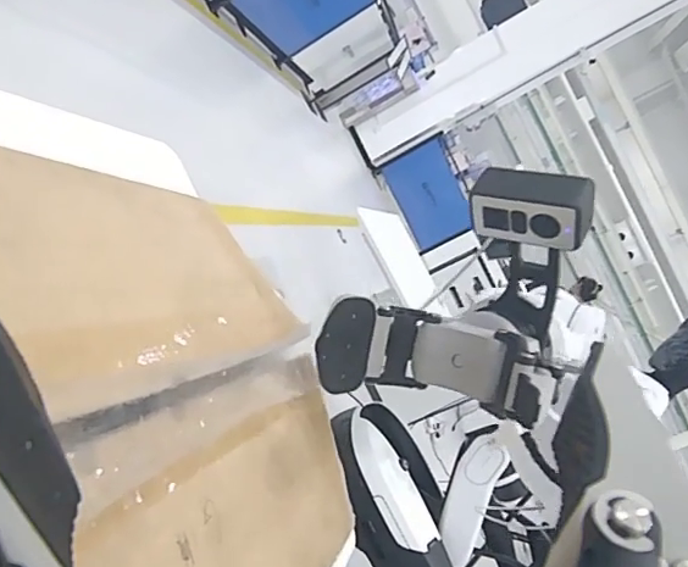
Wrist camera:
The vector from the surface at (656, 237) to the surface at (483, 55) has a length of 3.40m.
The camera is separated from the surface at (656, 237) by 8.14m.
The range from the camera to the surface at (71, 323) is 0.21m.
